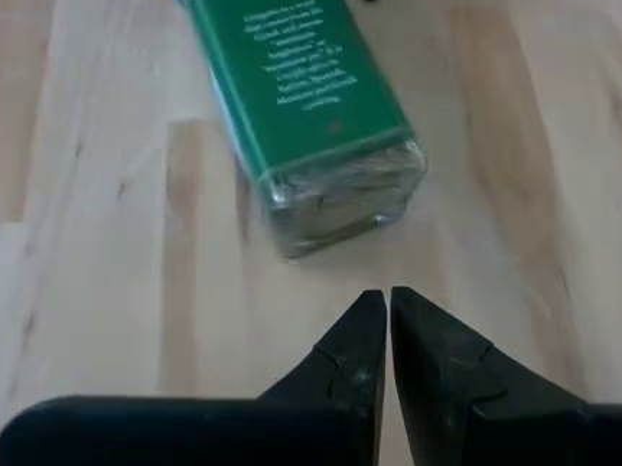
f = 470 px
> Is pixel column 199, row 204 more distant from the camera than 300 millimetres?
no
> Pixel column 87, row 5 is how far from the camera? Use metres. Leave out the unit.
0.178
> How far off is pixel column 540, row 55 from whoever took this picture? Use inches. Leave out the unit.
6.9
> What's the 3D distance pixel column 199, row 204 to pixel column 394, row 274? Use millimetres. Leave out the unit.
66
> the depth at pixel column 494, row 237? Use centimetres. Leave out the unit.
15.0
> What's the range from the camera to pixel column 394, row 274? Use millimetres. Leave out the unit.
145
